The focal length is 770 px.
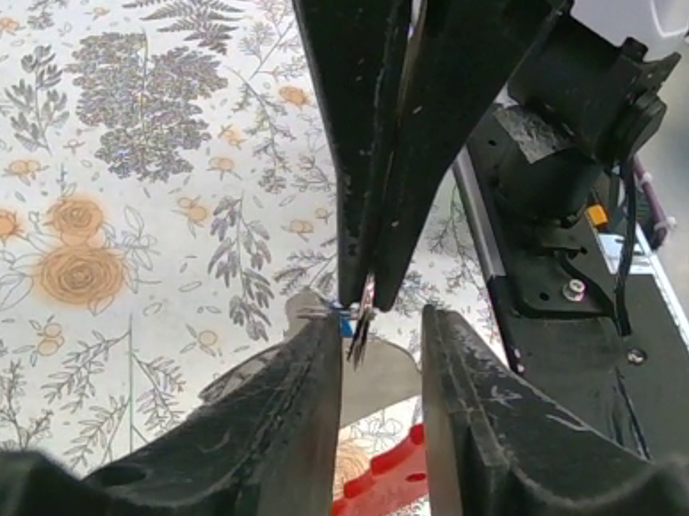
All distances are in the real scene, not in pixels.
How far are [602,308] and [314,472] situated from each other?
1.295 ft

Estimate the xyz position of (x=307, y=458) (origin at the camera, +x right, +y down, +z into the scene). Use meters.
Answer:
(-0.005, 0.025, 0.099)

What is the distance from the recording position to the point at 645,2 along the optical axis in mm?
378

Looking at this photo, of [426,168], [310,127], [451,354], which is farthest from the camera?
[310,127]

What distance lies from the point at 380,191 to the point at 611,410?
33.4 cm

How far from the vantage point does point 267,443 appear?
3.24 inches

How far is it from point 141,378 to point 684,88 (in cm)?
55.3

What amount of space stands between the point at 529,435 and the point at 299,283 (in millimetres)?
361

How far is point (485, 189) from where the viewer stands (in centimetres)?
51.6

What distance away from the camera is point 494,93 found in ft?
0.401

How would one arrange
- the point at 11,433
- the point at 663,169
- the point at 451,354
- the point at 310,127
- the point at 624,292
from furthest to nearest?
the point at 663,169, the point at 310,127, the point at 624,292, the point at 11,433, the point at 451,354

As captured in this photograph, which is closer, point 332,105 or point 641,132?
point 332,105

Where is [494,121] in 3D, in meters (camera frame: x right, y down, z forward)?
(0.111, -0.101, 0.556)

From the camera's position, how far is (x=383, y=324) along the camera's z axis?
0.435 meters

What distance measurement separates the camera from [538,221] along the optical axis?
1.636 ft

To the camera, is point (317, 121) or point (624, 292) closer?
point (624, 292)

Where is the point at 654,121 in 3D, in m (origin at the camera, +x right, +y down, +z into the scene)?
(0.171, -0.075, 0.410)

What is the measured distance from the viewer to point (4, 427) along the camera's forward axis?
354mm

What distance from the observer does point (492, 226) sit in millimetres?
500

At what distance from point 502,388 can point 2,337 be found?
340 mm

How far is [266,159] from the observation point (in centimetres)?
50.5

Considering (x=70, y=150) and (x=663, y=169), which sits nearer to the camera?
(x=70, y=150)

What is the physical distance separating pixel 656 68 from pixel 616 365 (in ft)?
0.565
